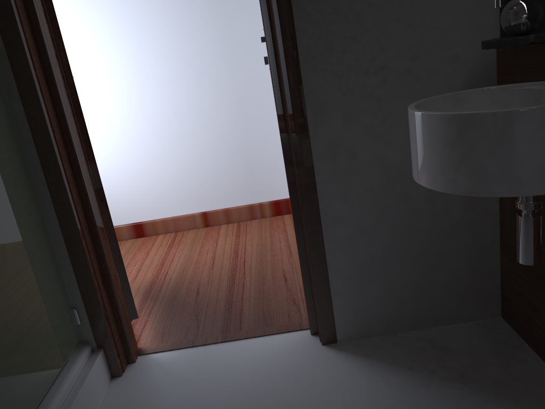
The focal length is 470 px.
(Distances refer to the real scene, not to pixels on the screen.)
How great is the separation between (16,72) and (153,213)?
6.08 feet

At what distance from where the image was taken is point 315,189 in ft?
5.13

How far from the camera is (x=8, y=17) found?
54.6 inches

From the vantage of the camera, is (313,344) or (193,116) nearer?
(313,344)

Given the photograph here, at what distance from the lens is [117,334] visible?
1.76 m

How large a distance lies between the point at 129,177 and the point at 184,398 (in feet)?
6.22

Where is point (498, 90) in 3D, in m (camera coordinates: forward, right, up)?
(1.20, 0.58, 0.29)

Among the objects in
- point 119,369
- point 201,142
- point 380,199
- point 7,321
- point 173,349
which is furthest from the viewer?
point 201,142

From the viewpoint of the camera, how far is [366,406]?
1.41 metres

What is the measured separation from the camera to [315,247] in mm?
1625

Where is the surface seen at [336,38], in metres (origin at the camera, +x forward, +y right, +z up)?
(1.43, 0.19, 0.50)

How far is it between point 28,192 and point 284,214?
1944mm

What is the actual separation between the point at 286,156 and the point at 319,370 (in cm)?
73

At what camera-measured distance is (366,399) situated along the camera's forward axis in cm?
144

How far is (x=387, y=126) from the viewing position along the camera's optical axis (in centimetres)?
151

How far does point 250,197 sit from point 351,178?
5.59ft

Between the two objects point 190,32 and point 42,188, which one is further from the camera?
point 190,32

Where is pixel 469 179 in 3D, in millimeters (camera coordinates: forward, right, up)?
(934, 390, 50)

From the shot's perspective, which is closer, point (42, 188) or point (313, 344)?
point (42, 188)

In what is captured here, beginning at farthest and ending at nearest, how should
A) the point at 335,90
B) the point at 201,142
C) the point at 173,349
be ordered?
the point at 201,142, the point at 173,349, the point at 335,90

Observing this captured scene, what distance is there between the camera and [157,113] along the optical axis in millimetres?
3033

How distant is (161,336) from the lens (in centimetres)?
197

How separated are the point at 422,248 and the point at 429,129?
0.76 m
